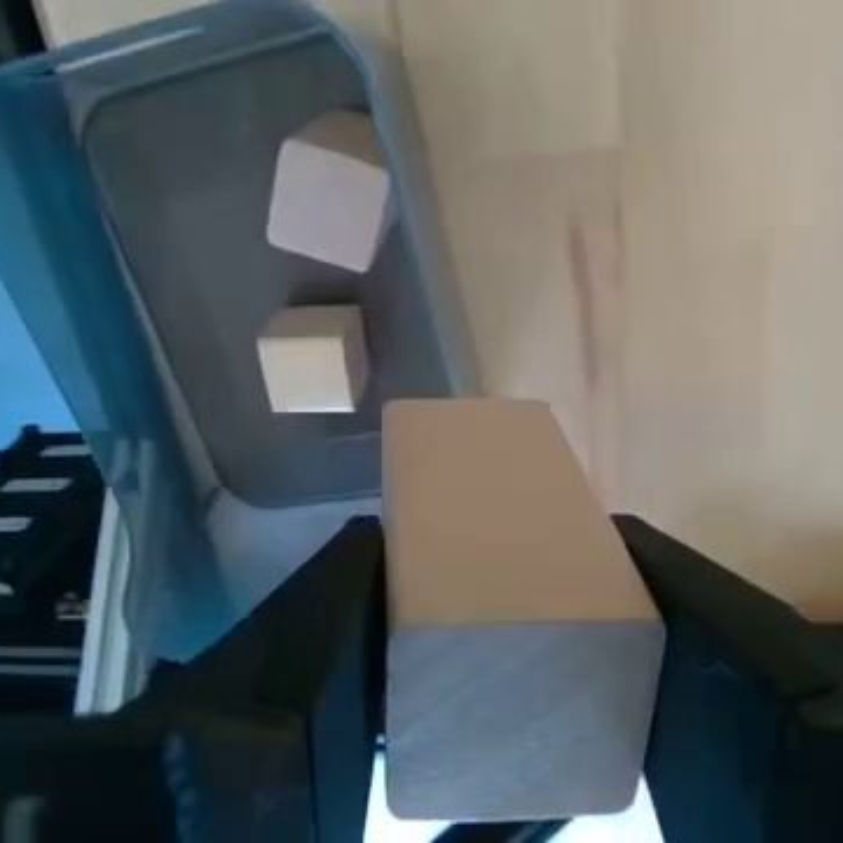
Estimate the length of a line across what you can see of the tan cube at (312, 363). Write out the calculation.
Actual span ≈ 3.6 cm
Opposite edges: (312, 307), (312, 410)
Span in pixels = 410 − 307 = 103 px
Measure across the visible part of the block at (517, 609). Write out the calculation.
Actual span ≈ 2.7 cm
Opposite edges: (389, 611), (654, 607)
Span in pixels = √((654 − 389)² + (611 − 607)²) = 265 px
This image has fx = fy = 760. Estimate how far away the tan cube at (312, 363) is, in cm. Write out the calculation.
Depth = focal length × actual span / span in pixels = 760 × 3.6 / 103 = 26.6 cm
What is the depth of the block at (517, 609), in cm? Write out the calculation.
Depth = focal length × actual span / span in pixels = 760 × 2.7 / 265 = 7.7 cm
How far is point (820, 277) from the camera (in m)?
0.26
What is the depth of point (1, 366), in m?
1.34
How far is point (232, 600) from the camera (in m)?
0.32
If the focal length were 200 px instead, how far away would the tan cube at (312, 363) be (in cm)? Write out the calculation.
Depth = focal length × actual span / span in pixels = 200 × 3.6 / 103 = 7.0 cm
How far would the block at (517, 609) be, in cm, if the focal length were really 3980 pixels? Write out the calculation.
Depth = focal length × actual span / span in pixels = 3980 × 2.7 / 265 = 40.6 cm
